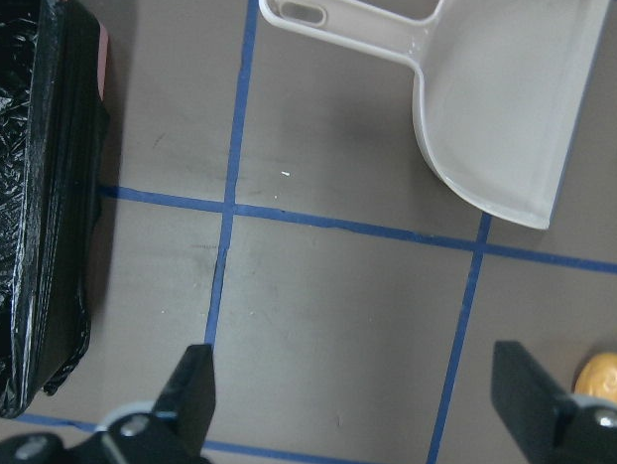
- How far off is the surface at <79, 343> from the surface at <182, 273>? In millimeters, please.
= 114
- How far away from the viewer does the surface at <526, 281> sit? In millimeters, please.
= 440
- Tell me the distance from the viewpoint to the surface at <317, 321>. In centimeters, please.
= 44.5
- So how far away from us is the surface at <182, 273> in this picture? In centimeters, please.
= 43.6
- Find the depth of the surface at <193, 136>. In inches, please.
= 16.4
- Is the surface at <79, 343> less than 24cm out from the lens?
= No.
